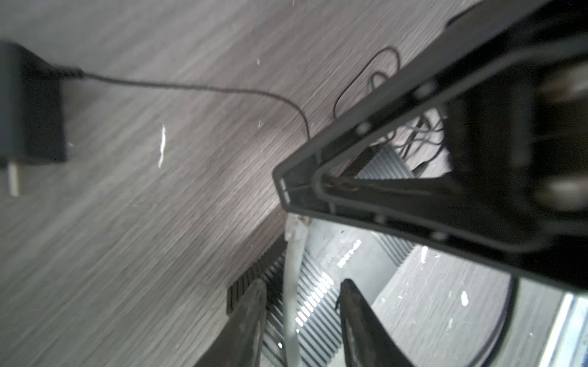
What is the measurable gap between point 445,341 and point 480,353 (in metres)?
0.044

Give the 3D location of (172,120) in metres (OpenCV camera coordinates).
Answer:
(-0.081, -0.033, 0.129)

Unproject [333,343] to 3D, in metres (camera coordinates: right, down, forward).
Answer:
(0.019, 0.092, 0.121)

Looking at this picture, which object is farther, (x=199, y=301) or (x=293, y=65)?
(x=293, y=65)

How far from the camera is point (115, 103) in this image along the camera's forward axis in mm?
121

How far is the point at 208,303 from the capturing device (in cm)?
12.8

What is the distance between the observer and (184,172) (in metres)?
0.129

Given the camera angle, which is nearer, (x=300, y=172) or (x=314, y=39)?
(x=300, y=172)

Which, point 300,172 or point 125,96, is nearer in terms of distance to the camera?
point 300,172

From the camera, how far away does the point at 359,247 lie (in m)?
0.131

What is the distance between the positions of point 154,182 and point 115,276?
53mm

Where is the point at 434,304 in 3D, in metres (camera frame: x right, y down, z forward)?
(0.115, 0.104, 0.177)

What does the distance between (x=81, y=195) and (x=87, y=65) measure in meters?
0.070

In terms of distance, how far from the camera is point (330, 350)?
120 mm

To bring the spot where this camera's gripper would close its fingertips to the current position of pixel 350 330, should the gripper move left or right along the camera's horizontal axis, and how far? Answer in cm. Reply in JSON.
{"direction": "right", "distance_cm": 1.9}

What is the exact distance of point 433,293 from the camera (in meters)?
0.178

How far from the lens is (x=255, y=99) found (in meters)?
0.146

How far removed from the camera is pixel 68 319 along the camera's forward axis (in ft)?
0.356

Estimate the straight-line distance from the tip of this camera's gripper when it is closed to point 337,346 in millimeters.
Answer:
56

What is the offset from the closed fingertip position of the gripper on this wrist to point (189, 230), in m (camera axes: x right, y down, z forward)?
(-0.069, -0.019, 0.033)

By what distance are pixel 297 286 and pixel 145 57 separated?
15.7 centimetres

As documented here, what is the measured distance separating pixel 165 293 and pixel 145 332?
2.1 centimetres

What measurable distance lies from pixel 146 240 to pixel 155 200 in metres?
0.022

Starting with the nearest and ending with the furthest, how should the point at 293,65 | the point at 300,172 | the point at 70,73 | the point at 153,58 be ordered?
the point at 300,172, the point at 70,73, the point at 153,58, the point at 293,65

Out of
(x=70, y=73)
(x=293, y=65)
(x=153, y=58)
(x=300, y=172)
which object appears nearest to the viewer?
(x=300, y=172)

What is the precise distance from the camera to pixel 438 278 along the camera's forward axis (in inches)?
7.12

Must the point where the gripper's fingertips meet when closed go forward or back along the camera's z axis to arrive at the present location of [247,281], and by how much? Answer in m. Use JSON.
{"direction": "forward", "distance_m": 0.026}
